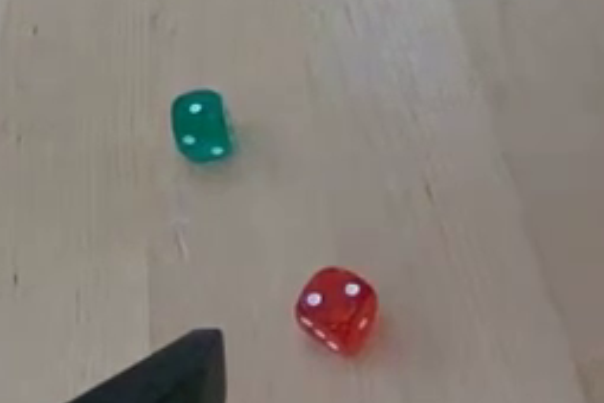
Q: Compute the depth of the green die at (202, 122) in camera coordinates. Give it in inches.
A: 7.8 in.
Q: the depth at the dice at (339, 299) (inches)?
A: 6.6 in.
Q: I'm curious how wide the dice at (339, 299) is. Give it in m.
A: 0.017 m.
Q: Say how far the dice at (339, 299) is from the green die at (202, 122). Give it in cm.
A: 6.5 cm.
